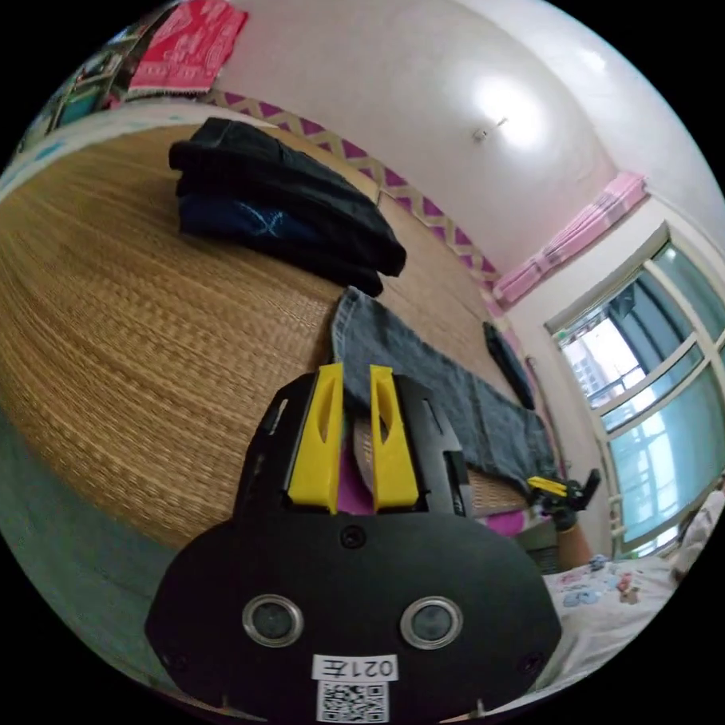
Q: Of point x=285, y=191 and point x=491, y=268, which is a longer way from the camera?
A: That's point x=491, y=268.
Q: Which has the lower depth value, point x=326, y=358 or point x=556, y=354?
A: Point x=326, y=358 is closer.
Q: Depth comparison between point x=478, y=267 and point x=538, y=346: which is farther?
A: Point x=478, y=267 is deeper.
Q: Along the viewing direction, how far away is point x=225, y=366?
A: Close to 0.7 feet.
Q: Measure the straight-line distance from point x=225, y=366 to point x=556, y=354.
A: Close to 7.6 feet.
Q: Between point x=478, y=267 and point x=491, y=268, how far is it?
A: The distance is about 0.6 feet.
Q: Please estimate how far point x=326, y=358 lies from point x=538, y=346.
A: I get 7.4 feet.
